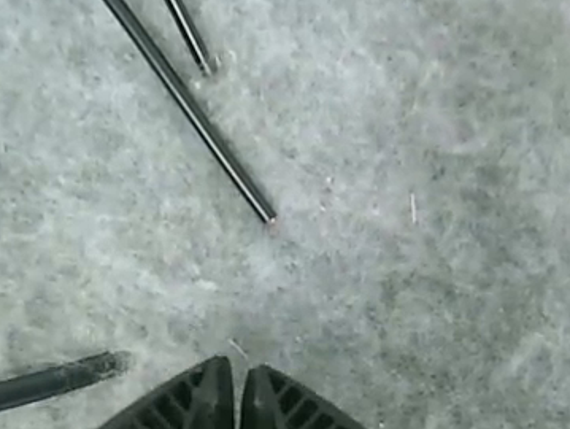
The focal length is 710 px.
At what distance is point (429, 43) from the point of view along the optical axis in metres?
0.16

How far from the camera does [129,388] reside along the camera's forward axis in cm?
13.8

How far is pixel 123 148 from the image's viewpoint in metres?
0.14

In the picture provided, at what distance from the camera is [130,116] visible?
0.15 m

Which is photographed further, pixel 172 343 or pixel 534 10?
pixel 534 10

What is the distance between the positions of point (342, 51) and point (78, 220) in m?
0.07

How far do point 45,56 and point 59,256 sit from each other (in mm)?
40

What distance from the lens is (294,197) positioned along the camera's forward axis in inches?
5.87

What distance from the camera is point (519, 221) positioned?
6.12 inches

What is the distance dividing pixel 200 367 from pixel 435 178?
0.07 m

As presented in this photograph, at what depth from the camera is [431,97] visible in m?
0.16

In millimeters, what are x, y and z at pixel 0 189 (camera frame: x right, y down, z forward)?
(-55, -5, 141)

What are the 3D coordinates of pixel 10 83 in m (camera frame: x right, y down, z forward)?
(-0.054, -0.026, 0.145)

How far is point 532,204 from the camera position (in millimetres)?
157

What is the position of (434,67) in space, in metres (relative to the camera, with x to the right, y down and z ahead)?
(0.033, -0.032, 0.159)

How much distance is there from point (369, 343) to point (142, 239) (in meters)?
0.05

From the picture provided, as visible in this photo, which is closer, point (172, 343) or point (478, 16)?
point (172, 343)

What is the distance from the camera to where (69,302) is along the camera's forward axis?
0.455ft

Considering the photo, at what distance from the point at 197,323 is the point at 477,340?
59 millimetres

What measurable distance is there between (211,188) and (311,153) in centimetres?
2.2
